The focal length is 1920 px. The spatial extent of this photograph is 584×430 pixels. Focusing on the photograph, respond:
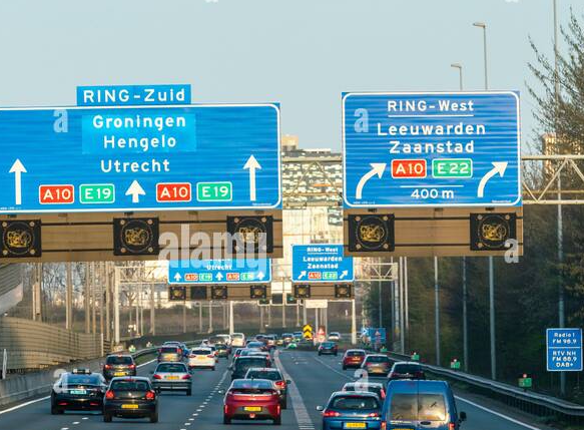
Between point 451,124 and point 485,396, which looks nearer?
point 451,124

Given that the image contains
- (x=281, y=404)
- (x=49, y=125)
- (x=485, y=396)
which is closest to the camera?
(x=49, y=125)

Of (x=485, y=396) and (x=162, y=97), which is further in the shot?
(x=485, y=396)

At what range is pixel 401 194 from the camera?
160 feet

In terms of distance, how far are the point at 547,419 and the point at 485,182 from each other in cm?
1190

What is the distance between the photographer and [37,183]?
48.3 metres

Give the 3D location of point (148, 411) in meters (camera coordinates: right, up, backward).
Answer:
(-4.19, -5.75, -56.05)

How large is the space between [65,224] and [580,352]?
15.7 m

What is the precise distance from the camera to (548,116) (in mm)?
63697

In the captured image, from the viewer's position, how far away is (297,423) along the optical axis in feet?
187

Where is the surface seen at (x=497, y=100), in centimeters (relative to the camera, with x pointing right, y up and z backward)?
(515, 286, -4874)

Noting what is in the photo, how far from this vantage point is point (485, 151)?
160 ft

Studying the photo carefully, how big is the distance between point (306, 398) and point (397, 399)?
121 feet

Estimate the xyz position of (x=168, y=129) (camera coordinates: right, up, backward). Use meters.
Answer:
(-3.09, 2.14, -48.27)

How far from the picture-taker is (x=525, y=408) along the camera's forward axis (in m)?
65.0

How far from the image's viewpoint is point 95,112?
4818cm

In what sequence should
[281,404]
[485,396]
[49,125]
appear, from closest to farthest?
1. [49,125]
2. [281,404]
3. [485,396]

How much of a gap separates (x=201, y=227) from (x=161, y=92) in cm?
355

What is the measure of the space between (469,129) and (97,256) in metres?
9.97

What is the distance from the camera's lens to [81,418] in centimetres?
5878

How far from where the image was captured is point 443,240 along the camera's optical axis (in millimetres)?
49158

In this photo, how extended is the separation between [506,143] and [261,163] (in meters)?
6.18

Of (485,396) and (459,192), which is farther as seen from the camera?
(485,396)
